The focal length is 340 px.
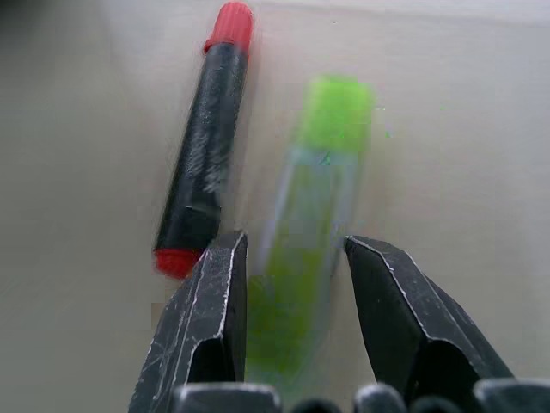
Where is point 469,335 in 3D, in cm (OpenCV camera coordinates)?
(3.6, 2.3, 6.0)

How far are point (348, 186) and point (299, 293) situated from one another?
0.038m

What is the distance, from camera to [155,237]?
110mm

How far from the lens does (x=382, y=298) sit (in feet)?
0.237

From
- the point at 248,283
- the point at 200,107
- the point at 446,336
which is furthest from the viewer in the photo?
the point at 200,107

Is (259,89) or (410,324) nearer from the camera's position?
(410,324)

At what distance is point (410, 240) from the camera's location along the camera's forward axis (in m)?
0.106

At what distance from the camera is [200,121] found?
4.56 inches

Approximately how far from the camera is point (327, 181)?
0.110 m

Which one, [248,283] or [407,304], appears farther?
[248,283]

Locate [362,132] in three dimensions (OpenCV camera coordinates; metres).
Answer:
(0.032, -0.026, 0.118)

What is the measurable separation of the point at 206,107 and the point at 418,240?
0.273 feet

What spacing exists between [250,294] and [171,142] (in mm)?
67

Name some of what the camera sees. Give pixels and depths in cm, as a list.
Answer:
- highlighter (313, 215): 10.5 cm

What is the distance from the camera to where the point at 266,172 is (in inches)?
4.59

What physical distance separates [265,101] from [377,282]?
0.084 m

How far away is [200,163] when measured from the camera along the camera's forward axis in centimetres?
10.9

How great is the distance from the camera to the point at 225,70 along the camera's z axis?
0.125m
